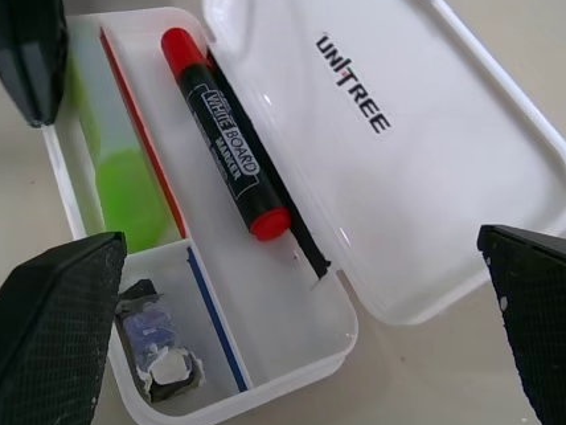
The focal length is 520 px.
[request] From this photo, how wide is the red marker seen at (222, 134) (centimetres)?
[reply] 1.6 centimetres.
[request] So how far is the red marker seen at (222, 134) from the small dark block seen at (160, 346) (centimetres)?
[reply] 9.4 centimetres.
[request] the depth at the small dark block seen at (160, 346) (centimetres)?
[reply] 17.7 centimetres.
